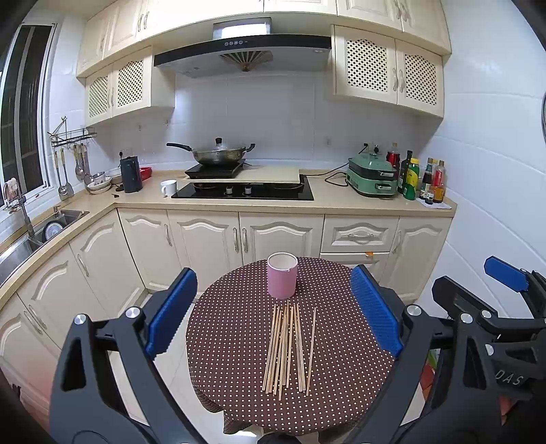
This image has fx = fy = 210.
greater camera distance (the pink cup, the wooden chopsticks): the pink cup
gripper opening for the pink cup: 81mm
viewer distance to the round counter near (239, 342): 420mm
